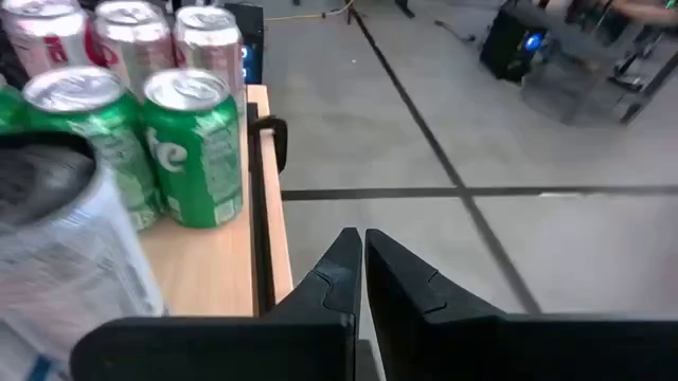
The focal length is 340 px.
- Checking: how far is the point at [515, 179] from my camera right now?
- 2.02m.
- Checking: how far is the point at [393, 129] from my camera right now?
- 2.23m.
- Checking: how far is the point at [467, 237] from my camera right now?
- 1.65m.
